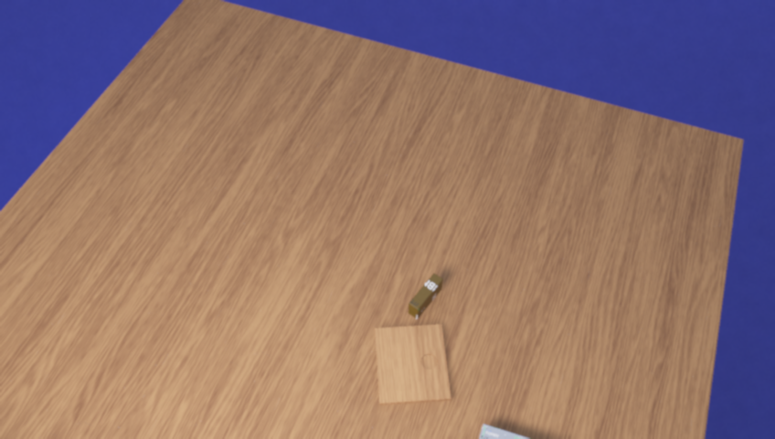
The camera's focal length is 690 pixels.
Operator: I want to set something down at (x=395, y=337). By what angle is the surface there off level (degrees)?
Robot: about 0 deg
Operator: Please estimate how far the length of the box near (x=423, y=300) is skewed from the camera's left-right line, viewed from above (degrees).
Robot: about 53 deg
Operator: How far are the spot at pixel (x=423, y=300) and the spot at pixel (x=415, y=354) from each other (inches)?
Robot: about 3 inches
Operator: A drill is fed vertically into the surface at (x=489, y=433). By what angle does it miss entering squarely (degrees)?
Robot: about 0 deg
